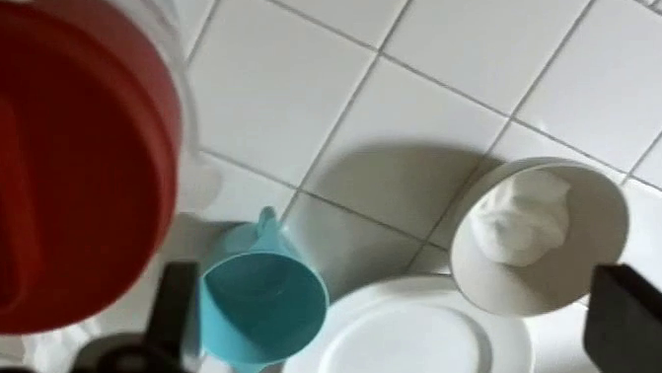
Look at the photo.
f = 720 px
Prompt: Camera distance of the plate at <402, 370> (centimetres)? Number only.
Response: 60.9

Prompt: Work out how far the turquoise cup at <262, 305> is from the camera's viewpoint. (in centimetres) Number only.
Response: 55.1

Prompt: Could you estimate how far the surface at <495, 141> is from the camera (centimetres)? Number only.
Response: 53.1

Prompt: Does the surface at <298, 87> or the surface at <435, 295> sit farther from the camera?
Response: surface at <435, 295>

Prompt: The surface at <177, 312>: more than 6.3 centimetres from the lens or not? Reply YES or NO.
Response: YES

